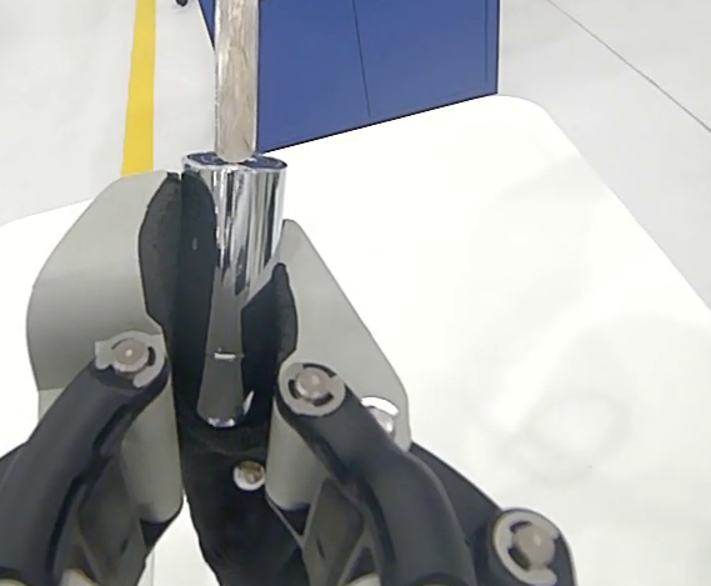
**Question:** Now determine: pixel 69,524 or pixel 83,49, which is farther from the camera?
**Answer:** pixel 83,49

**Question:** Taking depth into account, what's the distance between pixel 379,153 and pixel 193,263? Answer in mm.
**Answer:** 509

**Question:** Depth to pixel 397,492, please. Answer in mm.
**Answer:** 80

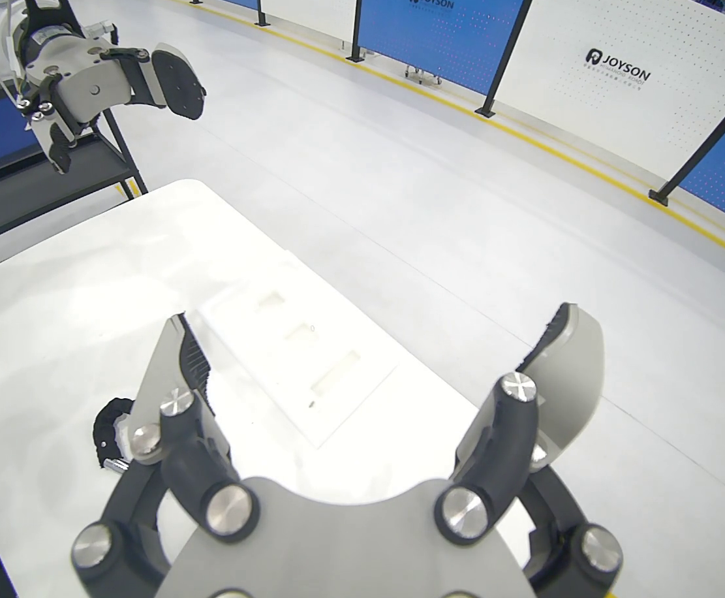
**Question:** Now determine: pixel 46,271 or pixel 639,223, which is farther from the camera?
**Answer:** pixel 639,223

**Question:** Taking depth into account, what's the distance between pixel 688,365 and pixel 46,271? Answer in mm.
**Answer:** 2254

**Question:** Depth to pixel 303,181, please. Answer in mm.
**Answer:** 1711

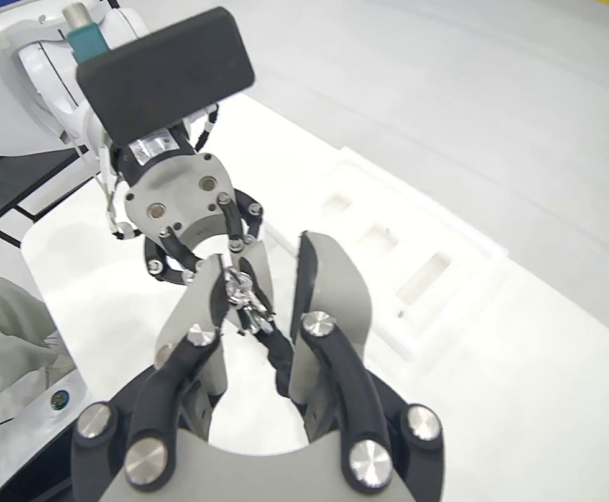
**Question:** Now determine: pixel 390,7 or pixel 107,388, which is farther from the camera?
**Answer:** pixel 390,7

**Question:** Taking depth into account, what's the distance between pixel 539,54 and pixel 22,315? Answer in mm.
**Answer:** 2422

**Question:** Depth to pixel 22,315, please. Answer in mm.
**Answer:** 723

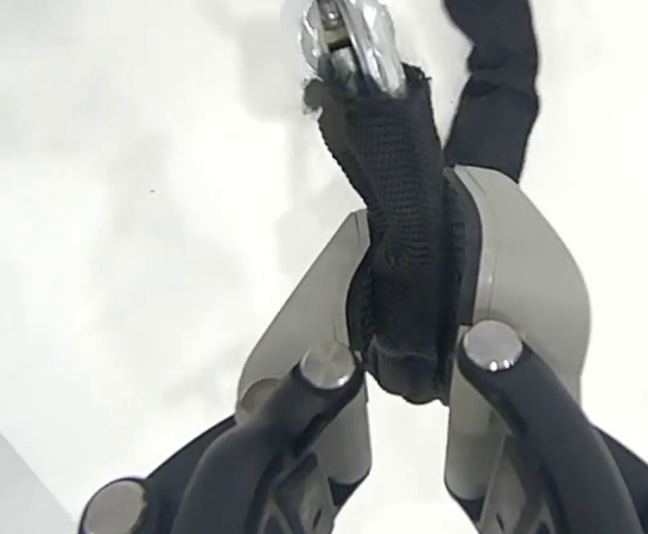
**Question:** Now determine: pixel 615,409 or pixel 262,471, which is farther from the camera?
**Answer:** pixel 615,409

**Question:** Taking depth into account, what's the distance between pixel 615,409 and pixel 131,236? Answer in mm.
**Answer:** 237

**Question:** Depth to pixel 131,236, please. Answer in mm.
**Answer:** 248

